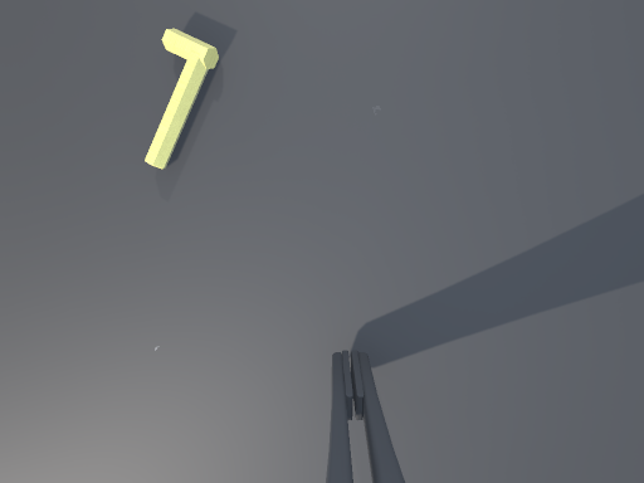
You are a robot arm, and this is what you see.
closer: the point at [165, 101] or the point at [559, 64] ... the point at [559, 64]
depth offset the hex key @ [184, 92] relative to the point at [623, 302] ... 3.0 cm
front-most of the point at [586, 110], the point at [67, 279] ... the point at [586, 110]
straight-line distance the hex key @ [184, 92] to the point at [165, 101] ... 1.6 cm
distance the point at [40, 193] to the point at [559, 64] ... 20.5 cm
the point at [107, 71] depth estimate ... 15.8 cm
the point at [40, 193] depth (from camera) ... 17.0 cm
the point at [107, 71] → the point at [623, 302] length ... 20.1 cm
